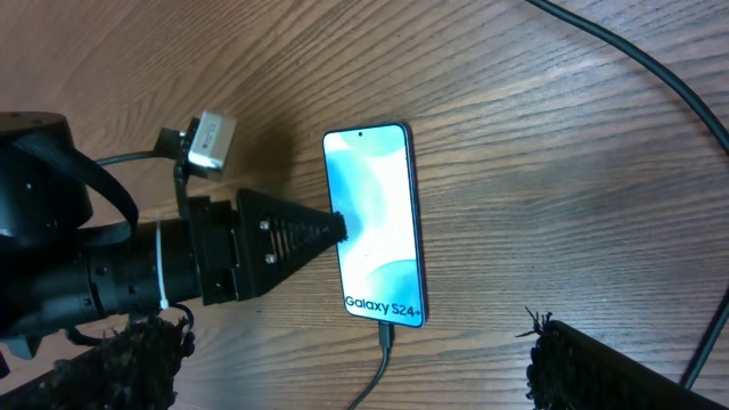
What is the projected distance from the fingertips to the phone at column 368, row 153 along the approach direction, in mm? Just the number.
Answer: 197
